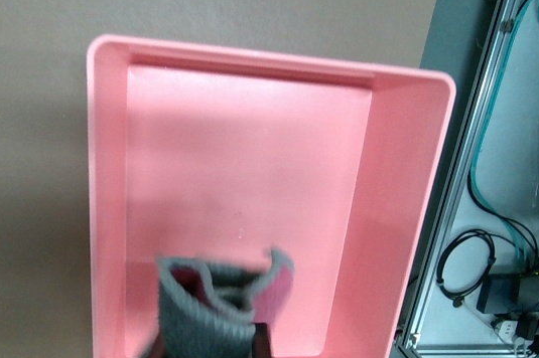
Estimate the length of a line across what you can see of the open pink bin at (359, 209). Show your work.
Real size ≈ 24.5 cm
Edges: (90, 210), (425, 209)
Size in the image = sqrt((425 - 90)^2 + (210 - 209)^2) = 335 px
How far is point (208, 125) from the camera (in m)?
0.343
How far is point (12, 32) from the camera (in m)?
0.302
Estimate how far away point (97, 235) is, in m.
0.263
